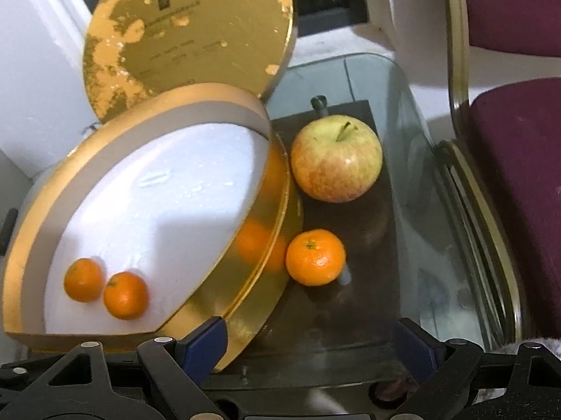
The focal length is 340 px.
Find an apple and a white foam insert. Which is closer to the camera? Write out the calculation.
Apple: pixel (337, 151), depth ≈ 26.1 cm
White foam insert: pixel (167, 210), depth ≈ 34.8 cm
Depths: 26.1 < 34.8
Closer: apple
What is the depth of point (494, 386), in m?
0.079
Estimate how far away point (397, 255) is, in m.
0.292
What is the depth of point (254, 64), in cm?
38.9
